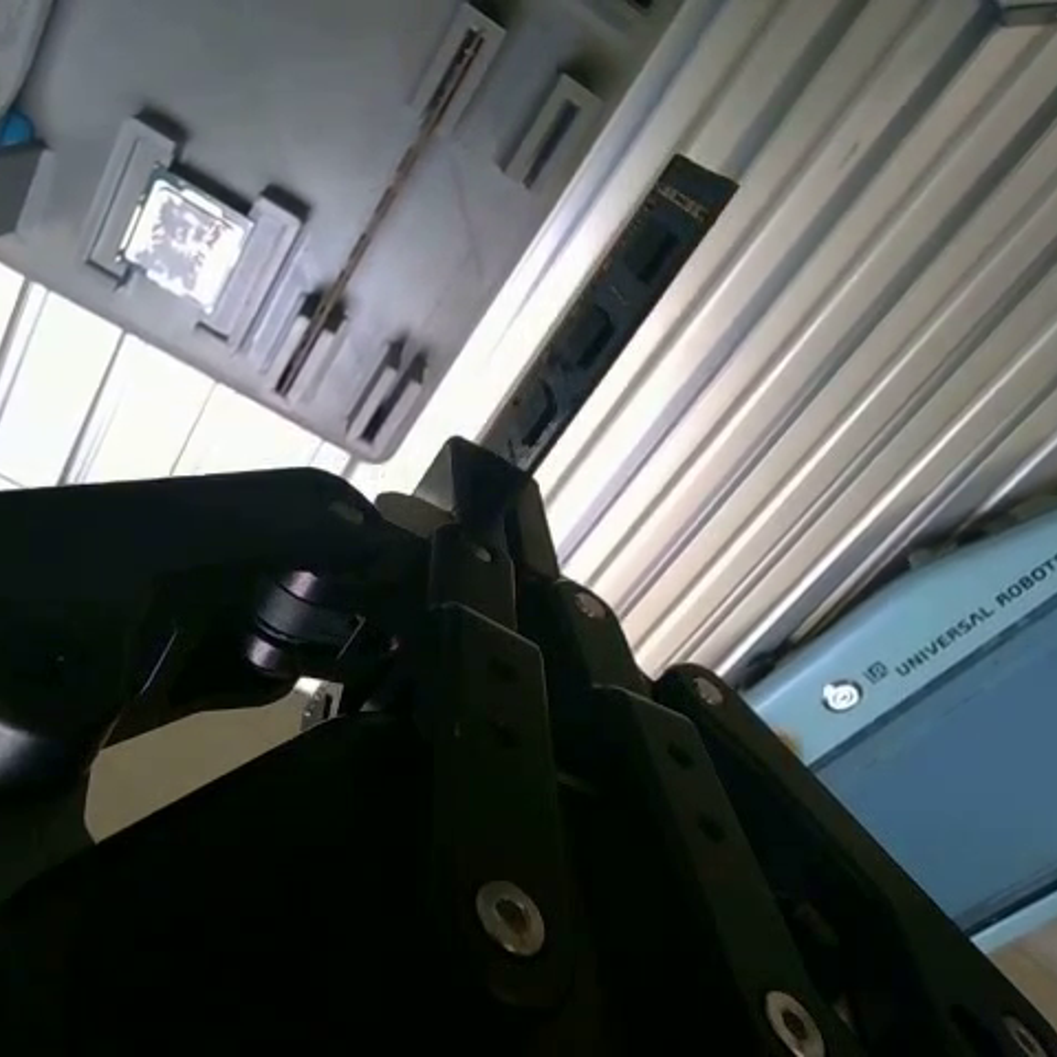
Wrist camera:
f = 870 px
Query: Let's figure out how wide the square silver processor chip at (183, 241) is.
Result: 3.7 cm
Query: From the camera, how far is the square silver processor chip at (183, 241)?
Result: 30.0 cm
